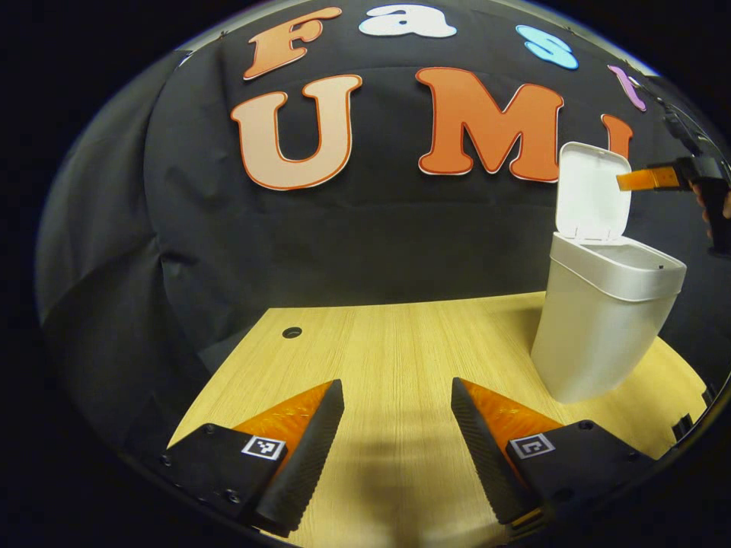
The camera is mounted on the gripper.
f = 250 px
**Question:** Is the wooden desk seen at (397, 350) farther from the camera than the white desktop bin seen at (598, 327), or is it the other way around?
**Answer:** The wooden desk

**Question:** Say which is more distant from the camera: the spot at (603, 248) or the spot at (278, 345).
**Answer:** The spot at (278, 345)

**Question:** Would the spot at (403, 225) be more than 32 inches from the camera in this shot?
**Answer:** No

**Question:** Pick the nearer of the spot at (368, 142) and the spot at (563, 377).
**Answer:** The spot at (563, 377)

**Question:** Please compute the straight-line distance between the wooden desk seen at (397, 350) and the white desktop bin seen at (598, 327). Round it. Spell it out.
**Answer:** Fifteen inches

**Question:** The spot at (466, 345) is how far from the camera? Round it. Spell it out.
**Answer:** Eighteen inches

